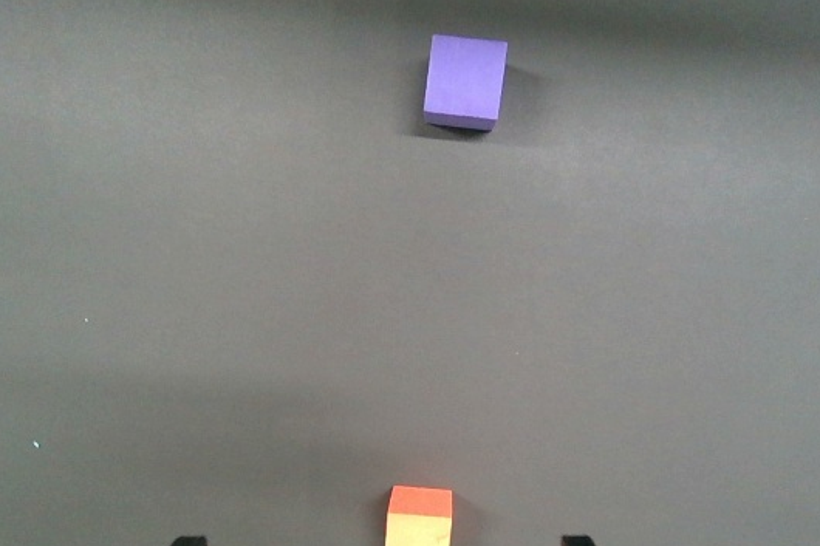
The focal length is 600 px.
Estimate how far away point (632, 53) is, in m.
0.53
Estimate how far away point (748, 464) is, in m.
0.59
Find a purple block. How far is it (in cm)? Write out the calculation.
Position in the image: (464, 81)
Edges: (427, 78), (502, 87)
Span in pixels = √((502 - 427)² + (87 - 78)²) = 76 px
Actual span ≈ 6.1 cm
Depth = focal length · actual span / span in pixels = 600 · 6.1 / 76 = 48.2 cm
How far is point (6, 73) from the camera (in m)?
0.56
